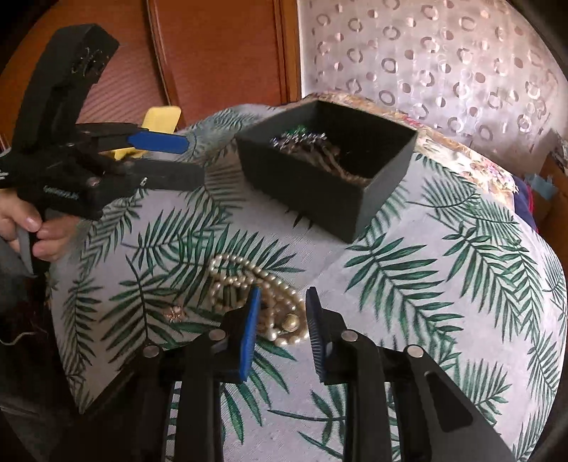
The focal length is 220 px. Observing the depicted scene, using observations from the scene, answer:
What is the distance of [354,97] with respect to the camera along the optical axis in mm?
1106

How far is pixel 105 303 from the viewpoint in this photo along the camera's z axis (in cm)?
14.5

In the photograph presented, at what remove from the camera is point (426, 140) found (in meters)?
0.847

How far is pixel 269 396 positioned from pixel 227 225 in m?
0.138

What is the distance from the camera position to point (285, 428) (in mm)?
90

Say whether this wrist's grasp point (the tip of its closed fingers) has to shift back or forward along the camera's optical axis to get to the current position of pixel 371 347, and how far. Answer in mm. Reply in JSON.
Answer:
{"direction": "back", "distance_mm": 60}

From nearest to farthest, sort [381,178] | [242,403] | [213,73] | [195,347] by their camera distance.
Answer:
[195,347], [242,403], [381,178], [213,73]

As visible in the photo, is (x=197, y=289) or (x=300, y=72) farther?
(x=300, y=72)

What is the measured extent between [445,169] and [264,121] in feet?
0.761

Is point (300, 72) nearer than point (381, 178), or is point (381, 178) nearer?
point (381, 178)

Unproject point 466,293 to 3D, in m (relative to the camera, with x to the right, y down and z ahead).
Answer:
(0.145, 0.042, 0.124)

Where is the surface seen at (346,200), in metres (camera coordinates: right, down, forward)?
(0.040, -0.025, 0.134)

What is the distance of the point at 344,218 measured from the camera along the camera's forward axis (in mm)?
147

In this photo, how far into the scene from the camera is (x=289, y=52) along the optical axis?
0.954m

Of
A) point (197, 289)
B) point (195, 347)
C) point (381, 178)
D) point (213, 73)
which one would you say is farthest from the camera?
point (213, 73)

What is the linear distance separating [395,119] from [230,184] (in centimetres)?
119.6

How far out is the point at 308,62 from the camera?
1653mm

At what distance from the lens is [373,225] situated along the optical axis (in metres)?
0.172

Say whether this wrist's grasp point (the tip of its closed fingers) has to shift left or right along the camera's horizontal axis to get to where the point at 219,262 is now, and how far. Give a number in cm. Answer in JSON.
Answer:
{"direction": "left", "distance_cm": 5.0}

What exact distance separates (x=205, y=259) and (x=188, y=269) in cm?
1.7

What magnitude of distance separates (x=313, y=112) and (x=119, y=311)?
11.35 inches

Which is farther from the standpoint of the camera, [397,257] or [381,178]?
[397,257]

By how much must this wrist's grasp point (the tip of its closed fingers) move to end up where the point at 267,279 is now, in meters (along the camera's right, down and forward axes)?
(-0.012, -0.009, 0.020)

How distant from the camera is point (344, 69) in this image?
1.520 meters

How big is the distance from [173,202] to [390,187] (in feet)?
0.714

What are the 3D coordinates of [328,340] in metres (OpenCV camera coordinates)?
(0.017, 0.039, 0.076)

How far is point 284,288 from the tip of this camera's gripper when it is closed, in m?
0.014
